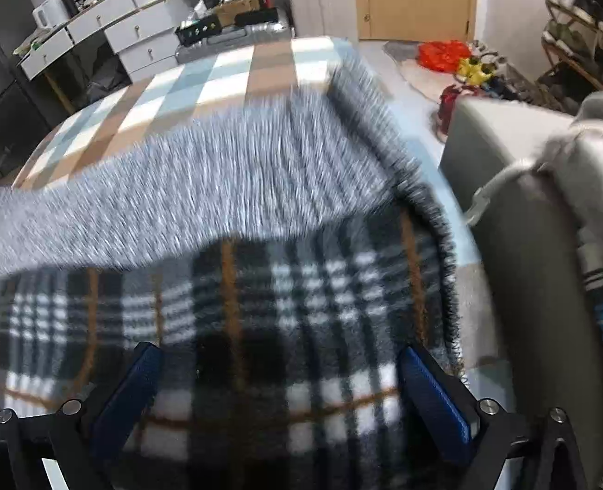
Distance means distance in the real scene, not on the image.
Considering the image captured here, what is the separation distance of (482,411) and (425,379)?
29 millimetres

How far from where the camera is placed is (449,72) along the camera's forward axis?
1.226 m

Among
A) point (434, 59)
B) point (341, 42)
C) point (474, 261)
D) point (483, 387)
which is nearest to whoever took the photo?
point (483, 387)

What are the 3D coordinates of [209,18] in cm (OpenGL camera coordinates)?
(-36.3, 95.8, -87.3)

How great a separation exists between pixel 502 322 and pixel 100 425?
0.220 meters

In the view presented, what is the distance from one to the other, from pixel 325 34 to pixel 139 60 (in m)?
0.980

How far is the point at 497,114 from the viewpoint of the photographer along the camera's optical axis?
182 mm

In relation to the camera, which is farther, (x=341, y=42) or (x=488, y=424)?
(x=341, y=42)

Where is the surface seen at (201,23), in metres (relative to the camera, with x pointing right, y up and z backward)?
(-0.392, 0.934, -0.873)

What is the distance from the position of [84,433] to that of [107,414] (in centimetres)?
1.2

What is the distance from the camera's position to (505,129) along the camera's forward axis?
171 millimetres

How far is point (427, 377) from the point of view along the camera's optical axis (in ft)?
0.297

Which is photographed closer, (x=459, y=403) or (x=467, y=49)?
(x=459, y=403)

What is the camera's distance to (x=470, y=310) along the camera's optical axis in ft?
0.521

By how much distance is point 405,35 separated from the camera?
1.484m

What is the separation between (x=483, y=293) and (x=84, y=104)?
2.178 metres

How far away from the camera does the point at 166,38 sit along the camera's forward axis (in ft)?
3.459

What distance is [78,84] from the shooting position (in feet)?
4.394

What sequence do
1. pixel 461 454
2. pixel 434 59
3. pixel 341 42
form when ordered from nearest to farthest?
pixel 461 454 → pixel 341 42 → pixel 434 59

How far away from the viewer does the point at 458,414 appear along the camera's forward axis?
0.219 ft

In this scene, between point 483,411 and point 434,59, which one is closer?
point 483,411

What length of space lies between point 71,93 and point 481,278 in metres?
2.322

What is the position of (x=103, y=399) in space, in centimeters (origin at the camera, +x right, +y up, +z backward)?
(-6.3, -4.9, -6.5)
